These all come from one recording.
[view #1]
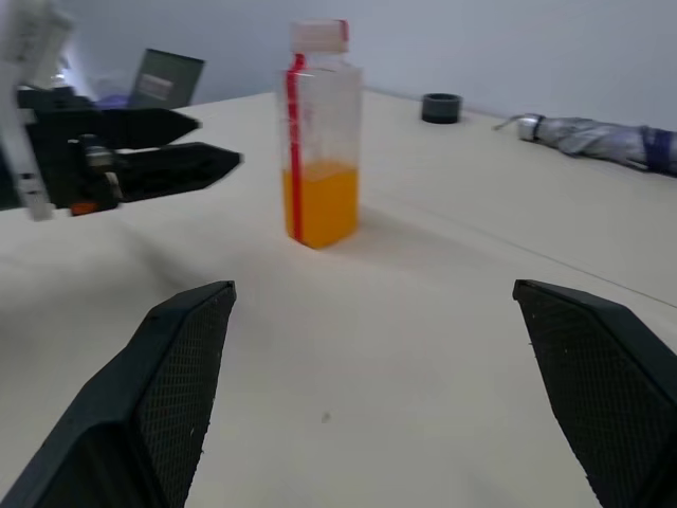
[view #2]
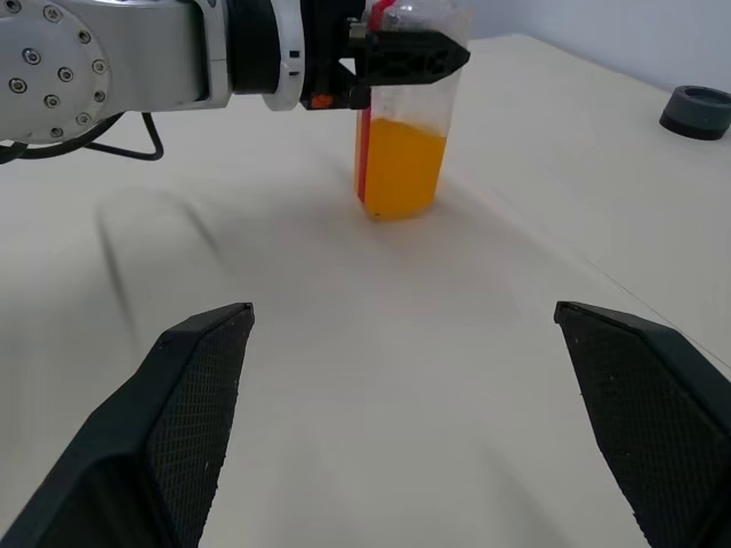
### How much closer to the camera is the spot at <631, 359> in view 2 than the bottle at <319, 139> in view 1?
23.7 centimetres

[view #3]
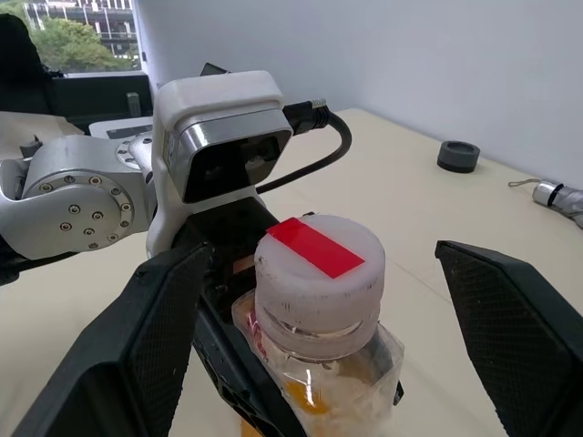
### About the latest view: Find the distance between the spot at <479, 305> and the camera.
8.3 centimetres

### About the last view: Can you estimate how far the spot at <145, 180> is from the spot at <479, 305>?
18.9 centimetres

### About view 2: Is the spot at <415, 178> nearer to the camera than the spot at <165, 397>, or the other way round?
the spot at <165, 397>

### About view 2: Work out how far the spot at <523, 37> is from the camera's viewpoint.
78.9 centimetres

